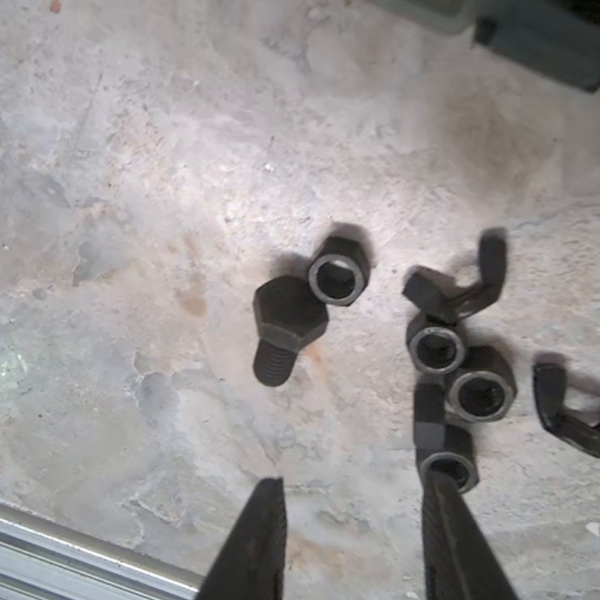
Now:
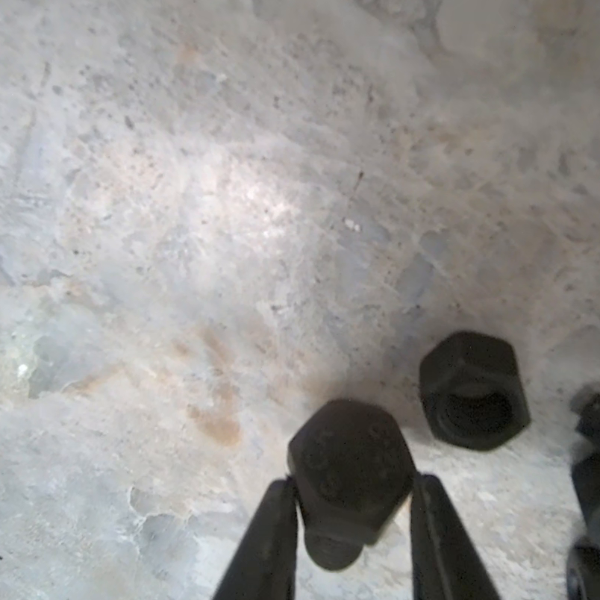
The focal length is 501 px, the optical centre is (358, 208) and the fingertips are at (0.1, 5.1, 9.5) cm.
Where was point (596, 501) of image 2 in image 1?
[411, 334]
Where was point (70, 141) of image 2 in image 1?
[111, 117]
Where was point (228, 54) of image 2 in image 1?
[200, 70]
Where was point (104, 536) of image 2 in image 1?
[115, 393]
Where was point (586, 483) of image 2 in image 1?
[412, 329]
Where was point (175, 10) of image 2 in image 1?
[172, 47]
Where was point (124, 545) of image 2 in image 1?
[128, 400]
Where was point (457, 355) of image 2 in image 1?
[332, 246]
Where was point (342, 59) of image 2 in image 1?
[260, 74]
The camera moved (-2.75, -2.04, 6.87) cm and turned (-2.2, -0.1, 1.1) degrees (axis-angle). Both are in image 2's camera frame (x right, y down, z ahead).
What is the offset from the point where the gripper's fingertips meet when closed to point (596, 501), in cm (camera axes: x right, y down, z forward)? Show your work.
Same point in image 1: (411, 334)
Lens distortion: small
With the camera's turn undone = (411, 334) rotated by (2.2, 0.1, -1.1) degrees = (414, 313)
Shift in y = 313 - 501 = -188 px
Pixels from centre = 313 - 208 = 105 px
Depth = (focal length * move down - pixels from centre * move ahead) / shift = (501 * (-2.04) - 105 * 6.87) / (-188) = (-1022.04 - 721.35) / (-188) = -1743.39 / (-188) = 9.3 cm
Right of the camera: about 4.4 cm
Down from the camera: about 5.1 cm
Offset = (right, down, depth) - fingertips = (4.4, 5.1, 9.3) - (0.1, 5.1, 9.5) = (4.3, 0.0, -0.2) cm
Would the fingertips close on that exact spot? maybe
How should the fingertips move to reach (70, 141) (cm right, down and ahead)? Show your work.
Same point in image 1: (111, 117)
Lens distortion: small, but non-square pixels can throw off triangulation
Depth: about 9.2 cm
Right of the camera = (x - centre x) * depth / focal length = (70 - 358) * 9.2 / 501 = -5.3 cm
Down from the camera = (y - centre y) * depth / focal length = (141 - 208) * 9.2 / 501 = -1.2 cm
Offset = (right, down, depth) - fingertips = (-5.3, -1.2, 9.2) - (0.1, 5.1, 9.5) = (-5.4, -6.3, -0.3) cm
Would the fingertips close on that exact spot? no
